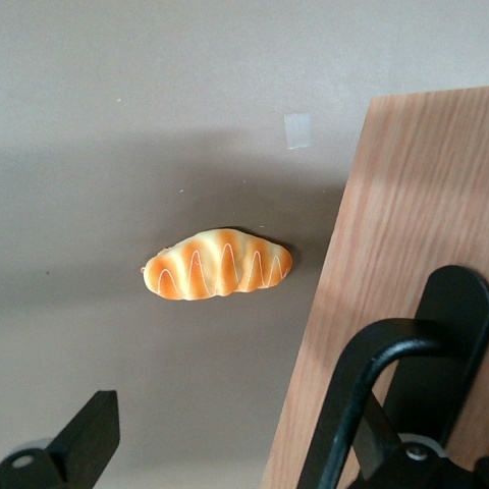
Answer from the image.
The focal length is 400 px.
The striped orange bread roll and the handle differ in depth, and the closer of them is the handle.
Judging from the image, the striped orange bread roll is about 13.6 cm long.
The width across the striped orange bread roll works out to 6.1 cm.
